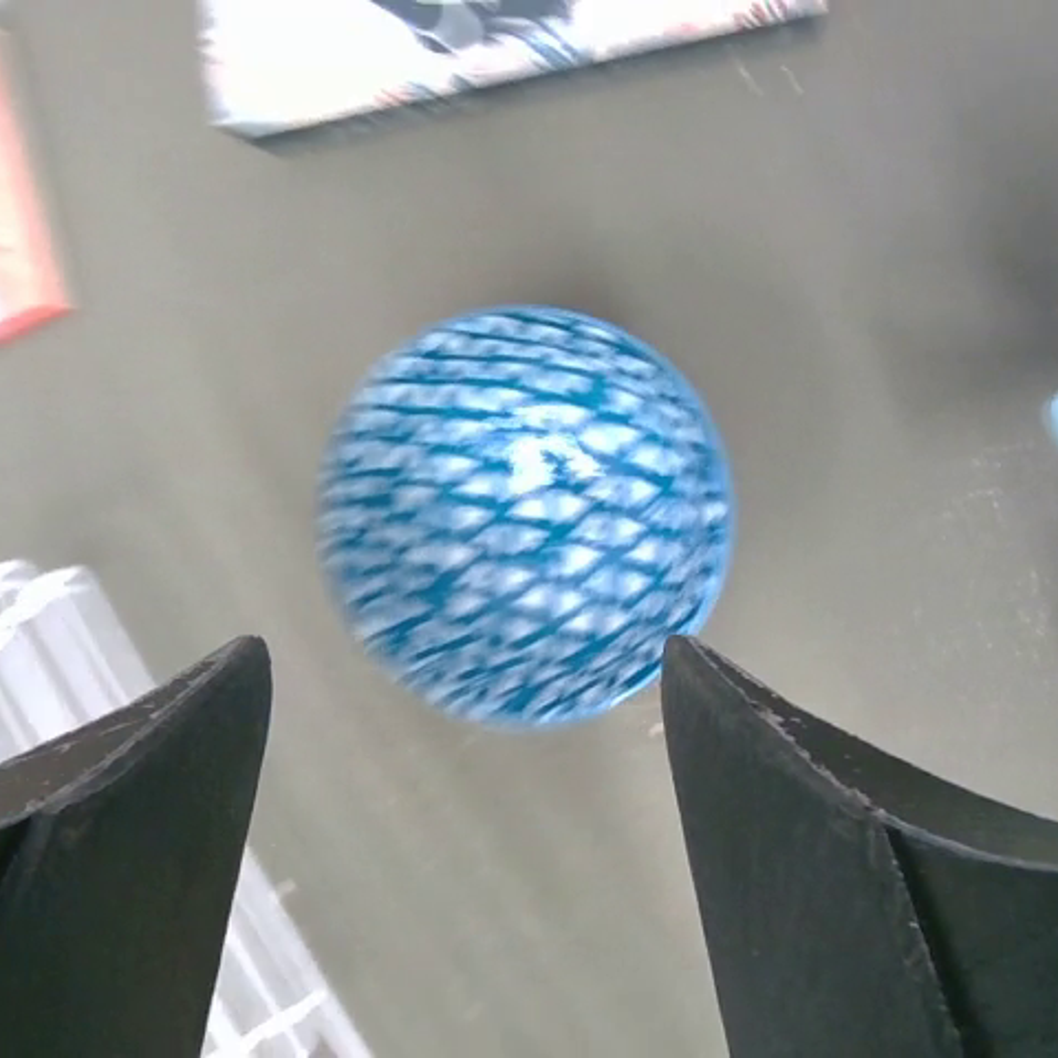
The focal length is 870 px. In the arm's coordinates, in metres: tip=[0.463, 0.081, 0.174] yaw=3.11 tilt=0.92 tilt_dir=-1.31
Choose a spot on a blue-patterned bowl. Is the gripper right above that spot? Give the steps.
Blue-patterned bowl: pixel (527, 490)
Going straight down, the gripper lands at: (573, 614)
Gap right in the image ≈ -0.011 m
Gap up in the image ≈ 0.032 m
Image right, in the arm's axes = (cos(yaw), sin(yaw)) = (cos(3.11), sin(3.11)) = (-1.000, 0.032)
Image up, in the arm's axes = (-sin(yaw), cos(yaw)) = (-0.032, -1.000)
Move = gap right × image right + gap up × image up = -0.011 × (-1.000, 0.032) + 0.032 × (-0.032, -1.000) = (0.010, -0.032) m
Goal = tip + move = (0.463, 0.081) + (0.010, -0.032) = (0.473, 0.049) m
Distance to move = √(0.010² + (-0.032)²) = 0.034 m
Lined up (within 0.02 m)? 0.034 ≥ 0.02, so no
